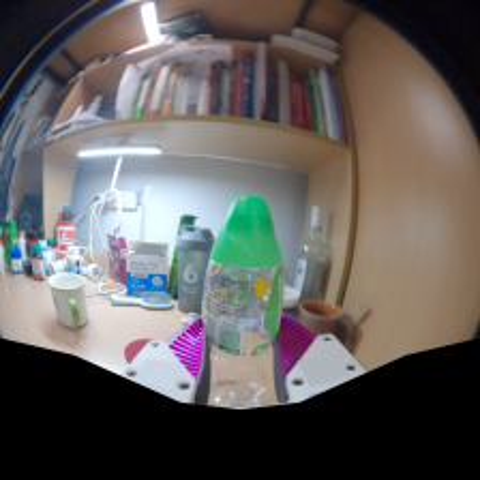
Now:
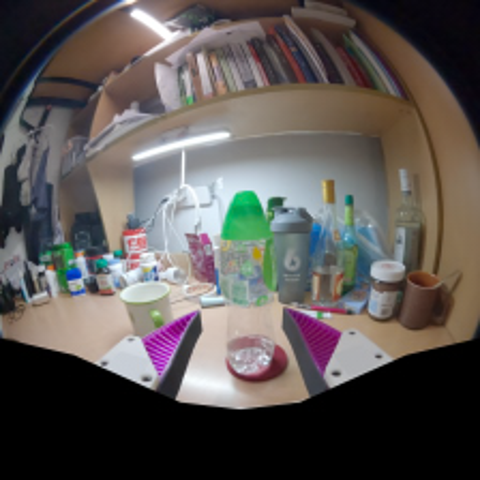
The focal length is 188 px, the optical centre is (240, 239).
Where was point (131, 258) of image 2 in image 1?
[60, 248]
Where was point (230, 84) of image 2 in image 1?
[175, 105]
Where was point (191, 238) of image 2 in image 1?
[111, 240]
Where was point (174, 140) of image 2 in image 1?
[114, 146]
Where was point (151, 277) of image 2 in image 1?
[73, 270]
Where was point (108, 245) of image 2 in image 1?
[44, 231]
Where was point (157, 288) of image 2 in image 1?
[76, 279]
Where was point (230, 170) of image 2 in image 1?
[158, 181]
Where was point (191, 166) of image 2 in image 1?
[125, 171]
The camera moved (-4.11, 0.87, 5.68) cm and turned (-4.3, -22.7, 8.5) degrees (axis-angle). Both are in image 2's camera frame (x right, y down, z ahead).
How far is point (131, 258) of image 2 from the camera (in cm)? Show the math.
In image 1: (60, 248)
Lens distortion: too large to triangulate
Depth by eye ~ 61.6 cm
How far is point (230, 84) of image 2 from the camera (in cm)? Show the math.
In image 1: (175, 105)
Lens distortion: too large to triangulate
Depth by eye ~ 31.8 cm
